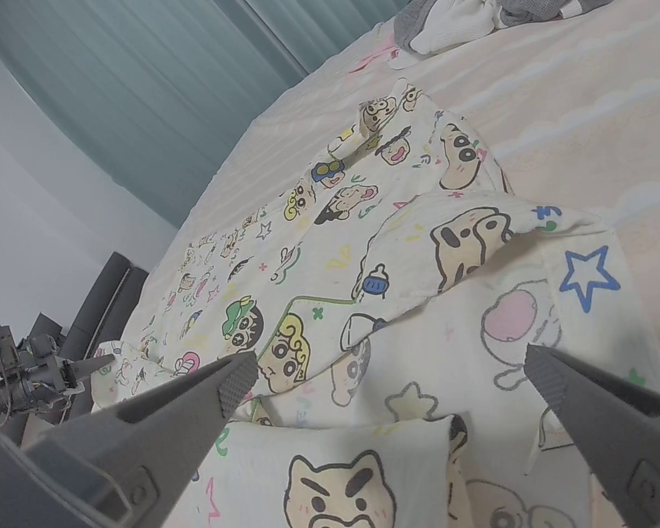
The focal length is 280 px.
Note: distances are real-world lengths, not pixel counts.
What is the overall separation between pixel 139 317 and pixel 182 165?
1.557m

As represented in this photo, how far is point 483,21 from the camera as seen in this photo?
23.9 centimetres

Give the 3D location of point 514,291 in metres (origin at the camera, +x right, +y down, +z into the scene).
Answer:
(0.078, 0.014, 0.107)

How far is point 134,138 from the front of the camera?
1659 mm

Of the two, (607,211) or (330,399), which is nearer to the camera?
(607,211)

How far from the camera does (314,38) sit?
45.21 inches

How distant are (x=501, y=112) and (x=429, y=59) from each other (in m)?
0.214

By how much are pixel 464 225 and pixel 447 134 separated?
84 mm

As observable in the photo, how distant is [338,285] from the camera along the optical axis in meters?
0.188

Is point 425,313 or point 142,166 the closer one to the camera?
point 425,313

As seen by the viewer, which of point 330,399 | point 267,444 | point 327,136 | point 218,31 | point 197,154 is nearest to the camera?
point 267,444

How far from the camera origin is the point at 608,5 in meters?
0.121

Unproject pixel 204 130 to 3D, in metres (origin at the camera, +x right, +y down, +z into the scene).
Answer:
(-0.818, -0.799, 1.622)

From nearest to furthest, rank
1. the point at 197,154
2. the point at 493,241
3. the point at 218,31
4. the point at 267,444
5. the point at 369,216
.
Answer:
1. the point at 493,241
2. the point at 267,444
3. the point at 369,216
4. the point at 218,31
5. the point at 197,154

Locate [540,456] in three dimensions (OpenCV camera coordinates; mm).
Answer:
(64, 67, 69)

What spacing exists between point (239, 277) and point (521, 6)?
0.449m

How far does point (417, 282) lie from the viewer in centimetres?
13.1

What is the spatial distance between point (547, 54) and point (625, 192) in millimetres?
169

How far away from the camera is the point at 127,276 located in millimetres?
1861

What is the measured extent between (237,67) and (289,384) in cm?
165.9

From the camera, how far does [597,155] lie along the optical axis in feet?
0.337

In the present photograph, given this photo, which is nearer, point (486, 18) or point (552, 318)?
point (552, 318)

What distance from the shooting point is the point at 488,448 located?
0.271 feet
